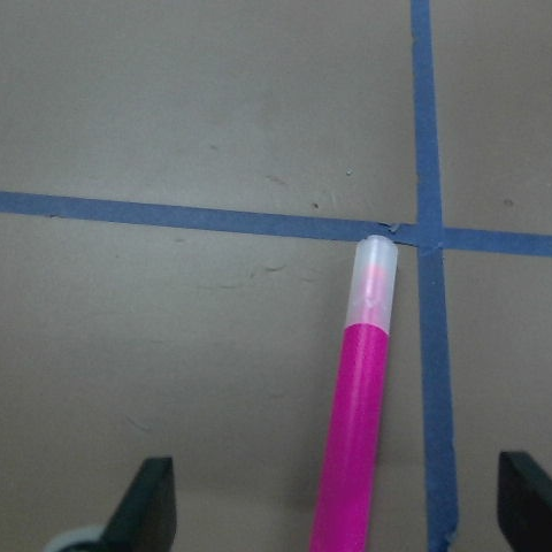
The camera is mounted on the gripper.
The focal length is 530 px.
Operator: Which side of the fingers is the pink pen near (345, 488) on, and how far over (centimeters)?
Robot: right 0.4 cm
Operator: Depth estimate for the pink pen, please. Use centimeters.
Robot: 16.1 cm
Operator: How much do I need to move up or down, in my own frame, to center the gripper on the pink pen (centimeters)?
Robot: down 0.6 cm
